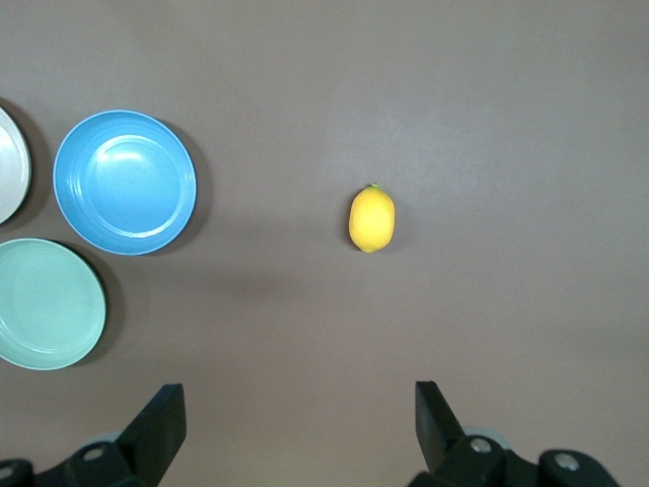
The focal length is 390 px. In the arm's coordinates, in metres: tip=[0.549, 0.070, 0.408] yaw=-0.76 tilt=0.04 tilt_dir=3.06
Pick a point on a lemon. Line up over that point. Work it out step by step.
Lemon: pixel (372, 205)
Going straight down, the gripper lands at: (325, 245)
Gap right in the image ≈ 0.062 m
Gap up in the image ≈ 0.061 m
Image right, in the arm's axes = (cos(yaw), sin(yaw)) = (cos(-0.76), sin(-0.76)) = (0.725, -0.689)
Image up, in the arm's axes = (-sin(yaw), cos(yaw)) = (0.689, 0.725)
Move = gap right × image right + gap up × image up = 0.062 × (0.725, -0.689) + 0.061 × (0.689, 0.725) = (0.087, 0.002) m
New position = tip + move = (0.549, 0.070) + (0.087, 0.002) = (0.636, 0.072) m
Length of the move = √(0.087² + 0.002²) = 0.087 m
Lined up before the move (within 0.02 m)? 0.087 ≥ 0.02, so no
